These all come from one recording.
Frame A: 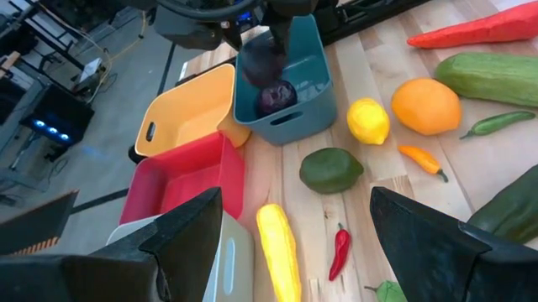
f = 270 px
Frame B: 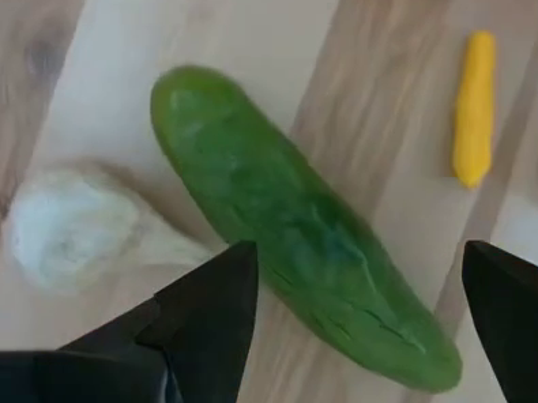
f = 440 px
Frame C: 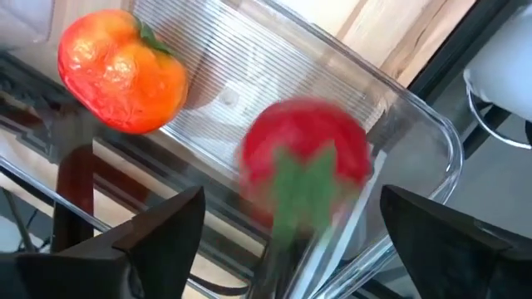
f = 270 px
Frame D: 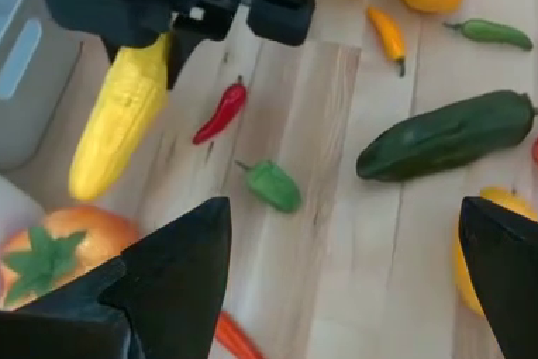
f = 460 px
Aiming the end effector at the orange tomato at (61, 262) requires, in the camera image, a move down.
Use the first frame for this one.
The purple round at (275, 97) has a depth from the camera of 0.417 meters.
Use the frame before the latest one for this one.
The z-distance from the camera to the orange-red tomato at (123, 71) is 0.157 meters.
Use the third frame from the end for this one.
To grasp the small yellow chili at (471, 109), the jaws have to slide right.
